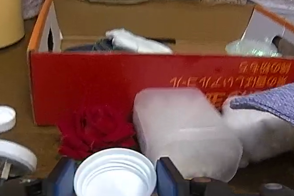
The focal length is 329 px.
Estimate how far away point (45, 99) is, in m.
0.27
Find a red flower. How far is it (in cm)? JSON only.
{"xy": [95, 133], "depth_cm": 23.6}
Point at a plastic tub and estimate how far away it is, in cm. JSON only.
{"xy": [185, 135], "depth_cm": 21.5}
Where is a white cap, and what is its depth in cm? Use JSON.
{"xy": [115, 182], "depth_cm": 14.1}
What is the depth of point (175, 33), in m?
0.49
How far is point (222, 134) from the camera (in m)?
0.22
